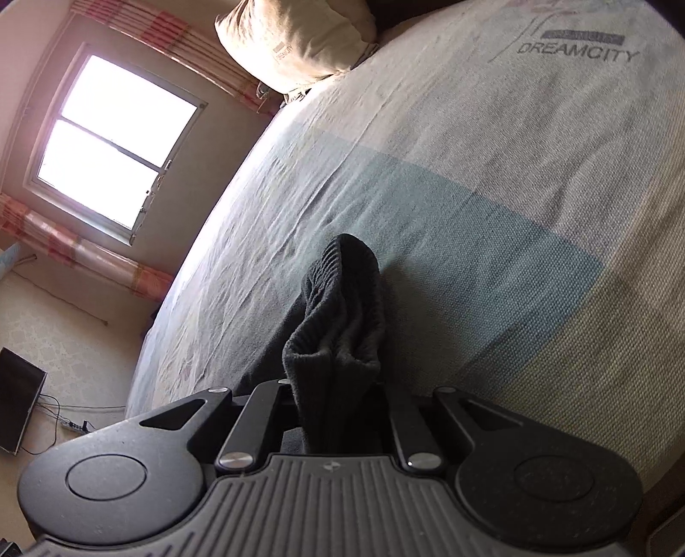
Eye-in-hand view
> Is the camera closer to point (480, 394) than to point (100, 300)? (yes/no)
yes
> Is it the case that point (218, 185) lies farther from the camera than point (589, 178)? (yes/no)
yes
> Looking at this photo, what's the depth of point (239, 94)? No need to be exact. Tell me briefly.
Looking through the camera, point (239, 94) is about 195 centimeters away.
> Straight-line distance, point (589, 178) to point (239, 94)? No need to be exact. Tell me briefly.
The 3D distance between point (589, 178) and point (239, 94) comes to 247 centimeters.
